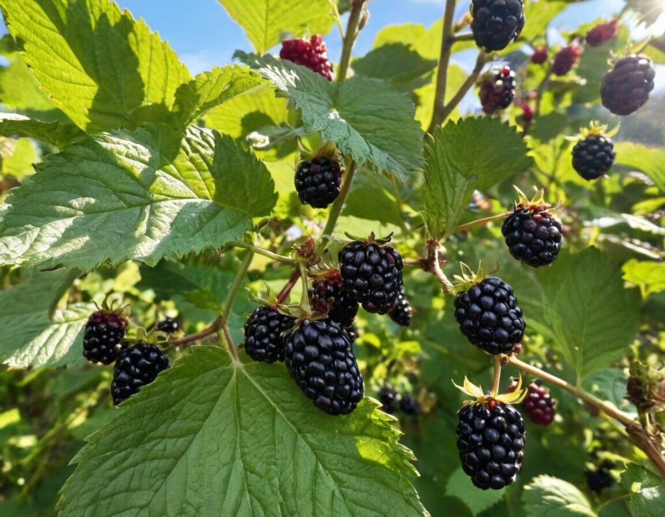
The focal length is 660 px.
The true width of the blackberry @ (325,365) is 1.6 cm.
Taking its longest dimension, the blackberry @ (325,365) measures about 2.6 cm.
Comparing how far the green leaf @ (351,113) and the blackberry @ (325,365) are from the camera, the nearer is the blackberry.
